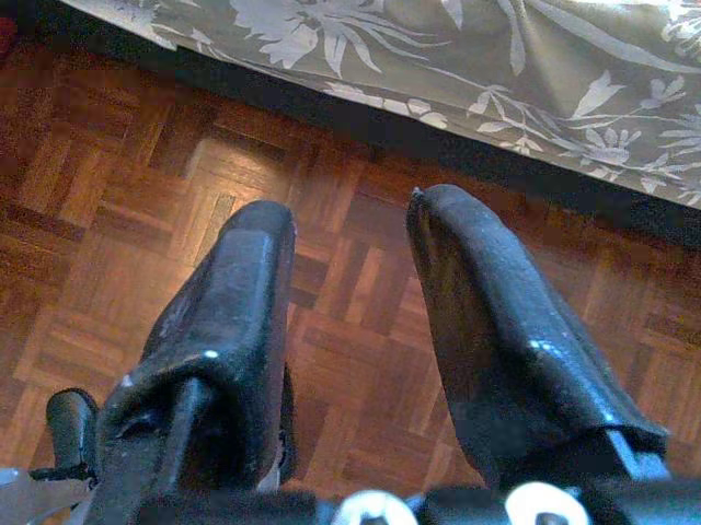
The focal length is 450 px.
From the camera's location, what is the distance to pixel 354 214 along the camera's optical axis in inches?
28.12

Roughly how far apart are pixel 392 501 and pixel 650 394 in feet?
2.835

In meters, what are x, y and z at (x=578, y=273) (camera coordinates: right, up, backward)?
(0.385, -0.028, -0.738)

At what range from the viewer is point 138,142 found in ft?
2.290

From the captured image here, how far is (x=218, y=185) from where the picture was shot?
0.700 meters

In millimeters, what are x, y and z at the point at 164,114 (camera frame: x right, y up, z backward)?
(-299, 231, -702)

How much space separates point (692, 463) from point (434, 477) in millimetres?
436

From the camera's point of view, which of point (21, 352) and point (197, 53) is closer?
point (197, 53)

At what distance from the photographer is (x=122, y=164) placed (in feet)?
2.282

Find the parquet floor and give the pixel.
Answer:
(98,218)

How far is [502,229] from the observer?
71 millimetres

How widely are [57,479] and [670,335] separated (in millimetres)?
927

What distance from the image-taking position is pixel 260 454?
0.221 ft

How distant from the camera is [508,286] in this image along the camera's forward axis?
0.201ft

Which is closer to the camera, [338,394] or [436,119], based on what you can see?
[436,119]

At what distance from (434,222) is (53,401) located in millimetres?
768

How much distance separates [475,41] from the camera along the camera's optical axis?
0.384 metres
